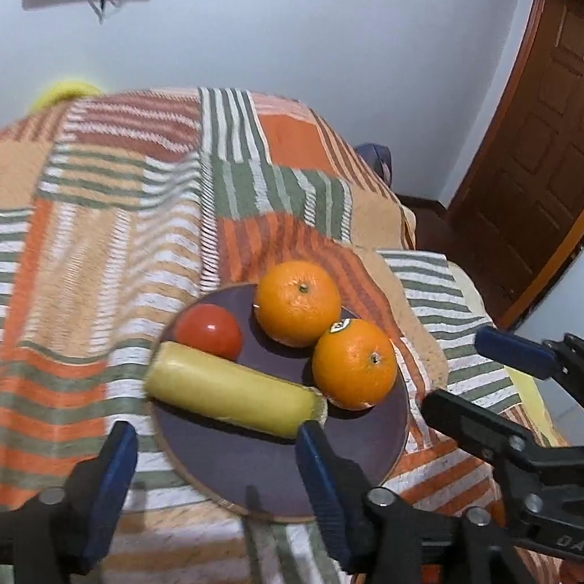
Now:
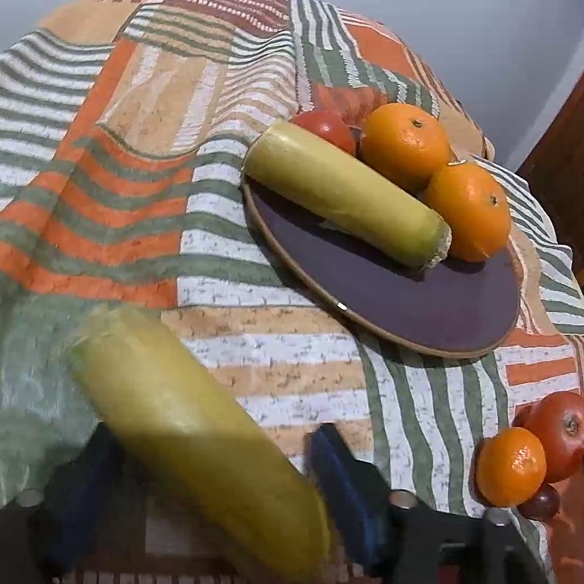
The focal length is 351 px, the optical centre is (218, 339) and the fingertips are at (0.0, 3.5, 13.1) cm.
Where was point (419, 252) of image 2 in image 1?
[298, 432]
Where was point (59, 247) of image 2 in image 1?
[21, 470]
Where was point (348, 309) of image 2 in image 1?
[231, 504]
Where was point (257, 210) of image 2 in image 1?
[159, 427]
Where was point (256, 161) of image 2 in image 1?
[151, 390]
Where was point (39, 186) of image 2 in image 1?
out of view
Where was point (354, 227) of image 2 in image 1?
[240, 423]
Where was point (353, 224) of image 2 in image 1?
[239, 422]
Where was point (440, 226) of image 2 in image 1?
[317, 406]
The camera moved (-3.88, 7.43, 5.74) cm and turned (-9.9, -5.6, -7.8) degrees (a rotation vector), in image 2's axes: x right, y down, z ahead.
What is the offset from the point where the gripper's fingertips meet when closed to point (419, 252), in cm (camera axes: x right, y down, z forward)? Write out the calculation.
In image 1: (298, 432)
Lens distortion: too large to triangulate
Depth by eye: about 15.4 cm
Right of the camera: about 10.3 cm
Down from the camera: about -4.4 cm
From the fingertips = (right, down, depth) - fingertips = (10.3, -4.4, 15.4) - (0.0, 3.5, 13.1) = (10.3, -7.9, 2.3) cm
Would the fingertips close on that exact spot? no
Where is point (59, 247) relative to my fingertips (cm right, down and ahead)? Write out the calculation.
In image 1: (21, 470)
Lens distortion: too large to triangulate
Depth by eye: about 14.7 cm
Right of the camera: about -7.4 cm
Down from the camera: about -4.2 cm
From the fingertips = (right, down, depth) - fingertips = (-7.4, -4.2, 14.7) - (0.0, 3.5, 13.1) = (-7.4, -7.7, 1.6) cm
Would the fingertips close on that exact spot? no
